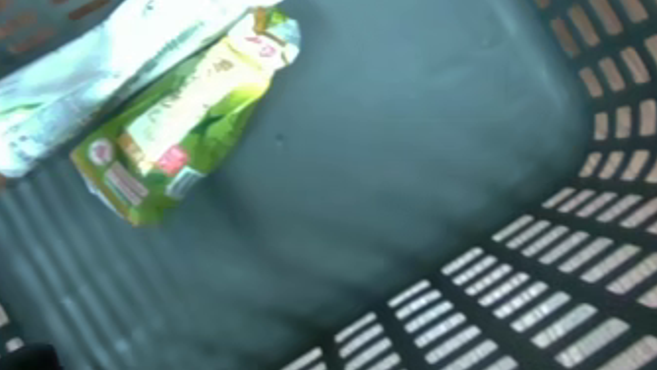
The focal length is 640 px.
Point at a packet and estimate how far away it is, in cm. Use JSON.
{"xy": [158, 146], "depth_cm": 33.2}
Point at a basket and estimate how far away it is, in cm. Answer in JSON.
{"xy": [626, 146], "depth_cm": 35.9}
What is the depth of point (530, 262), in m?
0.317
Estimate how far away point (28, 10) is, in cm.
32.8
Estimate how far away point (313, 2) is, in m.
0.400
